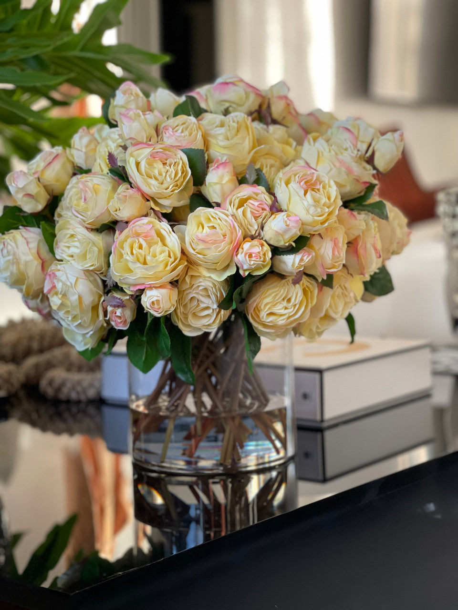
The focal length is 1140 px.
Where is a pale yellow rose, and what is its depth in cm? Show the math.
Location: (76, 303)
Endpoints: (61, 261), (93, 346)
Size in pixels = sqrt((93 - 61)**2 + (346 - 261)**2) = 91 px
Actual size ~ 9.7 cm
Depth = focal length * actual size / size in pixels = 1140 * 9.7 / 91 = 121.5 cm
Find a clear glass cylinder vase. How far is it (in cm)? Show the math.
Location: (215, 408)
Endpoints: (132, 436), (292, 382)
Size in pixels = sqrt((292 - 132)**2 + (436 - 382)**2) = 169 px
Actual size ~ 20.1 cm
Depth = focal length * actual size / size in pixels = 1140 * 20.1 / 169 = 135.6 cm
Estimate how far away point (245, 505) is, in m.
1.241
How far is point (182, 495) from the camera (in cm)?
128.5
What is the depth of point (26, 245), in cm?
126.5
